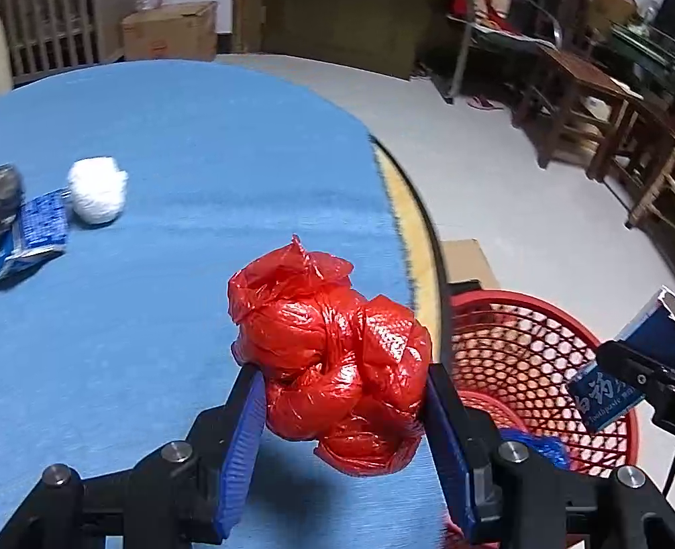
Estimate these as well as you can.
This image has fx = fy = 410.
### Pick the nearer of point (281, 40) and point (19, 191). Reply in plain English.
I'd say point (19, 191).

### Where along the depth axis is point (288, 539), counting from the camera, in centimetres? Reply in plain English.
17.3 centimeters or so.

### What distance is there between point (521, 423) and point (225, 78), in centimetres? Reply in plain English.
Somewhere around 59.5 centimeters.

